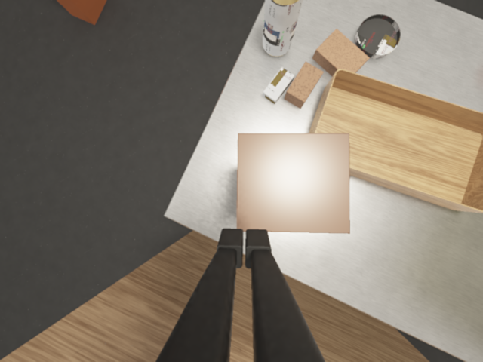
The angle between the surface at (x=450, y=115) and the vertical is 0°.
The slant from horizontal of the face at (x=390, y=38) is 0°.
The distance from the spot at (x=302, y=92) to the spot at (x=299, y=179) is 10.1 in.
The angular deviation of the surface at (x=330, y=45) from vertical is 90°.
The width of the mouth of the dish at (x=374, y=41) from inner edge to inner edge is 2.9 in.
